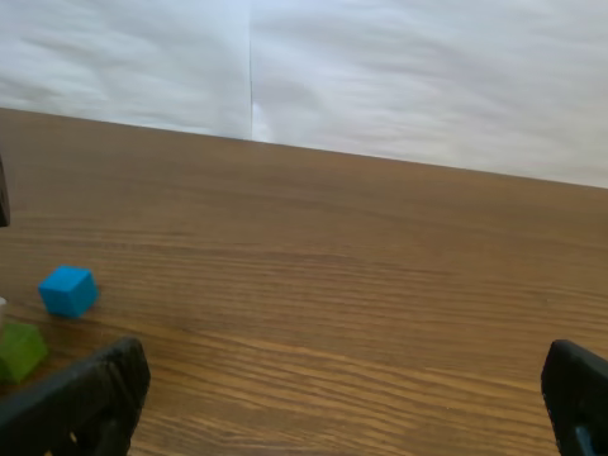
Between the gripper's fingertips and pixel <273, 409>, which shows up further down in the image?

pixel <273, 409>

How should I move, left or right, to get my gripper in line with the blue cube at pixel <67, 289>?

left

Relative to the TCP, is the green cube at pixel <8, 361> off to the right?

no

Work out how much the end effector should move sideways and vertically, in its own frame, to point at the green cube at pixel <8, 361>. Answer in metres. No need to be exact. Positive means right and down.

[-0.21, 0.12]

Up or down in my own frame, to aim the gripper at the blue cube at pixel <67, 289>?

down

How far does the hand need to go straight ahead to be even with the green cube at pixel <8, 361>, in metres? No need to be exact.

0.11

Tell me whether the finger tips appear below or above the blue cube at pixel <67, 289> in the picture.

below

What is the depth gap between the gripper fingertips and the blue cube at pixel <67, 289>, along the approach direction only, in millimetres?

178

